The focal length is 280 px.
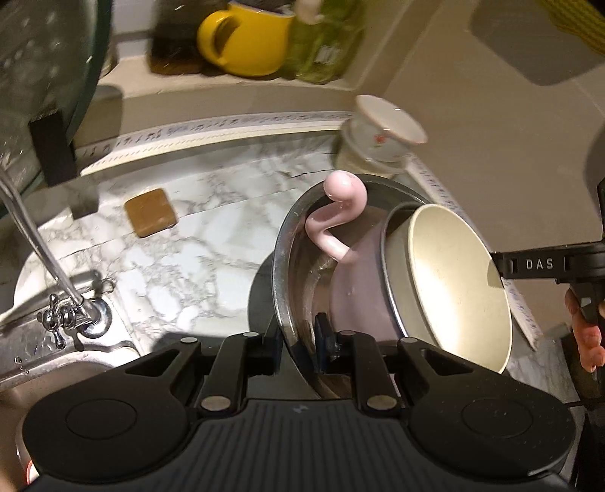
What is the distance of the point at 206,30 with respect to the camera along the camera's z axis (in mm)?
194

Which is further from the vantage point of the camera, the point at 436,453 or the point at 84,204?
the point at 84,204

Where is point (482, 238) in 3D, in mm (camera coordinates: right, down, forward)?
(290, -20, 380)

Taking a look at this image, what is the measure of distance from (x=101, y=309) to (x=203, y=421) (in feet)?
0.787

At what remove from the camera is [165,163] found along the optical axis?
0.932ft

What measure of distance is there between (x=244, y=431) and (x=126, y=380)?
0.124 ft

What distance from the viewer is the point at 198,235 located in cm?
29.0

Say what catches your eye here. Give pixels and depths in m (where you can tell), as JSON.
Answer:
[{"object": "brown square", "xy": [151, 211], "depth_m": 0.268}, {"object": "chrome tap", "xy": [72, 302]}, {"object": "cream bowl", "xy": [457, 280], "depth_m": 0.176}, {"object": "steel bowl", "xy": [298, 242]}]

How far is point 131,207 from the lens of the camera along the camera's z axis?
10.30 inches

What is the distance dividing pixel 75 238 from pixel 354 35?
411mm

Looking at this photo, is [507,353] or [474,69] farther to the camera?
[474,69]

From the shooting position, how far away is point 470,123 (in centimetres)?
33.2

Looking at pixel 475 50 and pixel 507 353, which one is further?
pixel 475 50

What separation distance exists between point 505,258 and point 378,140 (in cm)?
23.9

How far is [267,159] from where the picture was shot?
391 millimetres

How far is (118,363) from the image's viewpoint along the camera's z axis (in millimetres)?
209

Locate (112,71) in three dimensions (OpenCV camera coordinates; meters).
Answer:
(-0.202, -0.194, 0.208)

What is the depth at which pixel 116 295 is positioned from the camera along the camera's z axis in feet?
0.743
